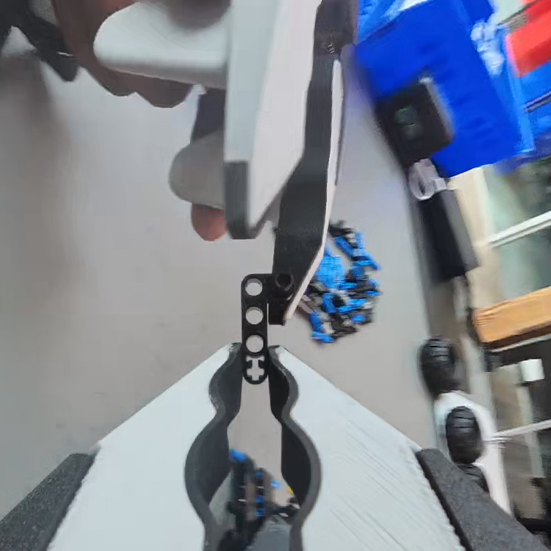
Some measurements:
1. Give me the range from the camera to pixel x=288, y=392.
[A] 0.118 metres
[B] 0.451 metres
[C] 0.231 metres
A
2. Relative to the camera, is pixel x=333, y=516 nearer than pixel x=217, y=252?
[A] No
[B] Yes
B
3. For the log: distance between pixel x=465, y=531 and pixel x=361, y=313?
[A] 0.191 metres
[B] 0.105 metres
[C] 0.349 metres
C
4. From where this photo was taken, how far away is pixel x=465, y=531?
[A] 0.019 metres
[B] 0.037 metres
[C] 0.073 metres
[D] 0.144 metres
C
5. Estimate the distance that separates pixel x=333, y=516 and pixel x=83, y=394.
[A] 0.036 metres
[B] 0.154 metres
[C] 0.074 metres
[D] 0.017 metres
B
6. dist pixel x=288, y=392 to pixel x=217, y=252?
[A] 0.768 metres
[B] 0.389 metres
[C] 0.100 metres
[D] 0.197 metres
D
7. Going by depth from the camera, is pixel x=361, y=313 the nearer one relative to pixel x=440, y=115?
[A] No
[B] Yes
B
